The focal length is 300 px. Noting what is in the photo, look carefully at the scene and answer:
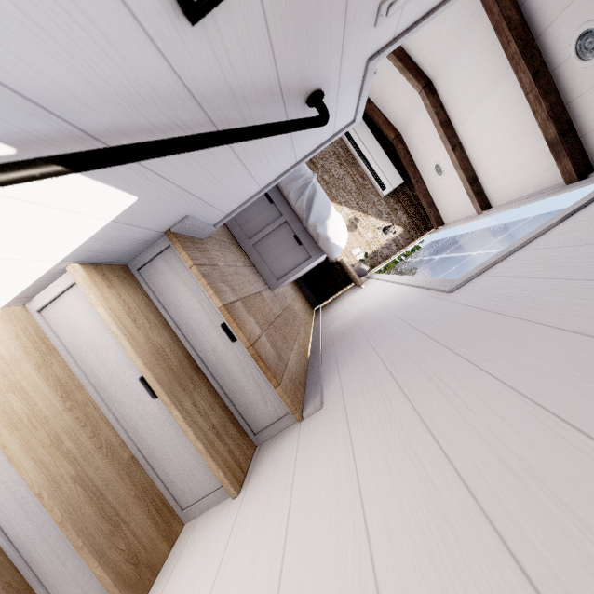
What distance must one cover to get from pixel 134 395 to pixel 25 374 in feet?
1.06

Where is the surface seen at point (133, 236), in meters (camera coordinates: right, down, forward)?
(-0.62, -0.23, 1.13)

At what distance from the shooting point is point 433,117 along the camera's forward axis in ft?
9.96

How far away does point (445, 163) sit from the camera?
135 inches

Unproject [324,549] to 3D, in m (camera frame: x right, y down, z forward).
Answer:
(0.06, 0.54, 0.64)

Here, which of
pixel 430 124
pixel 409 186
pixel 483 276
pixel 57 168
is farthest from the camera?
pixel 409 186

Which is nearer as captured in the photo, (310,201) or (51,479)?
(51,479)

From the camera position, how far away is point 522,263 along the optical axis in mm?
1342

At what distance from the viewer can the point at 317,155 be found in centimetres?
445

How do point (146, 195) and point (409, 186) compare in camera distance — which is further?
point (409, 186)

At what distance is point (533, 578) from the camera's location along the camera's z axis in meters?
0.39

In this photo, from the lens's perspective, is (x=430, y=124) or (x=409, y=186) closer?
(x=430, y=124)

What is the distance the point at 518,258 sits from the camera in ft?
4.68

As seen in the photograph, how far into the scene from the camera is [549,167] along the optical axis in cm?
218

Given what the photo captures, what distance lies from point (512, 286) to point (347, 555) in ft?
3.69

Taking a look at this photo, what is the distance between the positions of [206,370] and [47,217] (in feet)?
2.67

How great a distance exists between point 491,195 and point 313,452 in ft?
10.2

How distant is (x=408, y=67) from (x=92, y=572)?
13.4ft

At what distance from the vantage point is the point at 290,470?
998mm

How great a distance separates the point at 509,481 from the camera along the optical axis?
1.72 ft

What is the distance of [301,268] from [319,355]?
2.41 feet

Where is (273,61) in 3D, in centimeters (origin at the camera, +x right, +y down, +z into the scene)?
(-6, -60, 76)

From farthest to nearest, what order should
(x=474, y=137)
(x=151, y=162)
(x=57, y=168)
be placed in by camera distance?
1. (x=474, y=137)
2. (x=151, y=162)
3. (x=57, y=168)
